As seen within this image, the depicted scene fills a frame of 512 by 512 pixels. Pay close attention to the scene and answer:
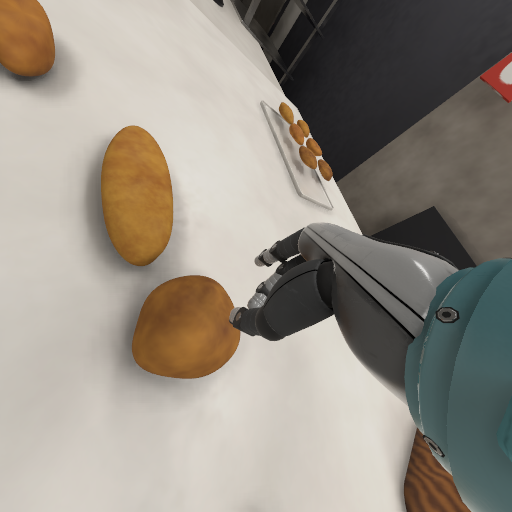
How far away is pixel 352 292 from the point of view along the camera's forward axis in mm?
63

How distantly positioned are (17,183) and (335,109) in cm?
295.3

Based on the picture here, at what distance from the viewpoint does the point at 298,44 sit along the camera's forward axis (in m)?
2.71

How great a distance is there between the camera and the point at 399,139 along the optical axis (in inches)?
60.44

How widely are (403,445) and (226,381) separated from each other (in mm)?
574

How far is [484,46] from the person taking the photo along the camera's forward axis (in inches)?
54.59

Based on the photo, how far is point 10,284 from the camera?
17.8cm

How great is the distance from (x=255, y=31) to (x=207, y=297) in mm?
3111

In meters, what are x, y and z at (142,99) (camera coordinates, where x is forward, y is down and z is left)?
(0.406, -0.351, 0.255)

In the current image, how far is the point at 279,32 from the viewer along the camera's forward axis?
9.298 ft

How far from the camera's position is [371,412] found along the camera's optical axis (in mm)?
450

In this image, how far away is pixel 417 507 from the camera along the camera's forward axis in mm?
373

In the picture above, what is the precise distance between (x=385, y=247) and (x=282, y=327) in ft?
0.20

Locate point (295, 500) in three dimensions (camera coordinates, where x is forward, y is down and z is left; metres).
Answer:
(0.258, 0.349, -0.056)

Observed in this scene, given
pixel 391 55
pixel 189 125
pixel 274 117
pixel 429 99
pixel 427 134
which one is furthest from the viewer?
pixel 391 55

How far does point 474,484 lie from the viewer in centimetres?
3.2

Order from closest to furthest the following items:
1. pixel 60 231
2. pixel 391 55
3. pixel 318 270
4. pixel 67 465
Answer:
1. pixel 318 270
2. pixel 67 465
3. pixel 60 231
4. pixel 391 55

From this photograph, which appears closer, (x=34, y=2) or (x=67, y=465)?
(x=67, y=465)

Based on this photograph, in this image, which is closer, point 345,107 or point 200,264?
point 200,264

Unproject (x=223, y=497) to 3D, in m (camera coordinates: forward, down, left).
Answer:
(0.211, 0.282, 0.038)

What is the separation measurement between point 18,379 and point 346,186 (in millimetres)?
2188

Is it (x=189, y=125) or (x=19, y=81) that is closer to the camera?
(x=19, y=81)

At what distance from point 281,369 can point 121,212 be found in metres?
0.36
